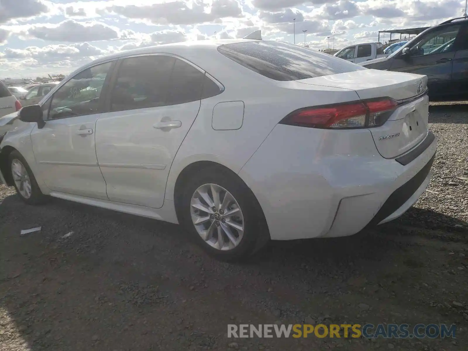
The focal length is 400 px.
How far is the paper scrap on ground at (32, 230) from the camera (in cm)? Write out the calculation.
Edges: (20, 233), (41, 227)
Real span ≈ 22.1 cm
Span in pixels = √((41 - 20)² + (233 - 227)²) = 22 px
Distance = focal length × real span / span in pixels = 400 × 22.1 / 22 = 401.8 cm
